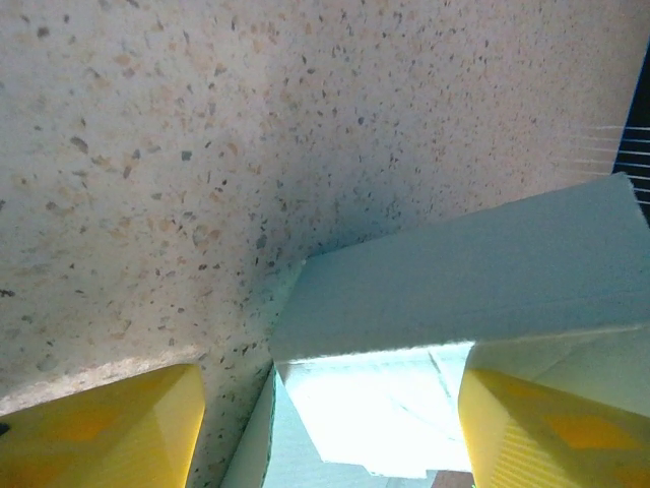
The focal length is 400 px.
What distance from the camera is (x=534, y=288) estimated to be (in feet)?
0.28

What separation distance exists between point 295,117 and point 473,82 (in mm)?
130

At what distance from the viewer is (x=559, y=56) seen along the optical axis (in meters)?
0.30

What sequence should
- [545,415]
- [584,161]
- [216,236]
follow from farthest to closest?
[584,161] → [216,236] → [545,415]

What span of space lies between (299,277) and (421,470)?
0.250 feet

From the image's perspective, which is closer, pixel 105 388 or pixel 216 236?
pixel 105 388

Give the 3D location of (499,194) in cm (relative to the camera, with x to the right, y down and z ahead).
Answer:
(12.4, -3.5, 28.0)

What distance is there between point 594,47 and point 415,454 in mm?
408

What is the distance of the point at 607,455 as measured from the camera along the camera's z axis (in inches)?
2.25

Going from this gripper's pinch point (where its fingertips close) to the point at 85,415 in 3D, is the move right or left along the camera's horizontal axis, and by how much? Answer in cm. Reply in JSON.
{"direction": "left", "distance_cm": 4.4}

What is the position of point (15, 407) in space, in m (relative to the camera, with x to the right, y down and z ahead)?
(-0.073, 0.039, 0.092)

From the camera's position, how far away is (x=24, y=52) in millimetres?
78

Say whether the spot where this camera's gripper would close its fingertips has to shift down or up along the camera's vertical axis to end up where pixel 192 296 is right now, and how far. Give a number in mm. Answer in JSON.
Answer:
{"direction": "up", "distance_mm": 18}

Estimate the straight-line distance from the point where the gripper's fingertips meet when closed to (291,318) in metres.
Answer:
0.04

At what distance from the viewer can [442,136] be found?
202 millimetres

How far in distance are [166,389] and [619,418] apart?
0.08 metres

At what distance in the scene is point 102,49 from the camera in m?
0.09

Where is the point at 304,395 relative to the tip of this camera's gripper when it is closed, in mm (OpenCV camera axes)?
(-8, 15, 34)

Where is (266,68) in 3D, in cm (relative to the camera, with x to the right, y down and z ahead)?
(-1.8, -5.3, 11.8)

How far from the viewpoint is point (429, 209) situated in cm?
21.1

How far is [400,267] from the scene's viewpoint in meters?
0.12

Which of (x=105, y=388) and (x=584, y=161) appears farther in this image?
(x=584, y=161)

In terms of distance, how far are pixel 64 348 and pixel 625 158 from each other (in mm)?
773

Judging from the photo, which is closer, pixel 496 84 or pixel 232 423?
pixel 232 423

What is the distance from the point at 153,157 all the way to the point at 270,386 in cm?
9.4

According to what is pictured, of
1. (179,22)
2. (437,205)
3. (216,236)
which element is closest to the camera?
(179,22)

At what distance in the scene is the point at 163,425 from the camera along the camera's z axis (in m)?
0.07
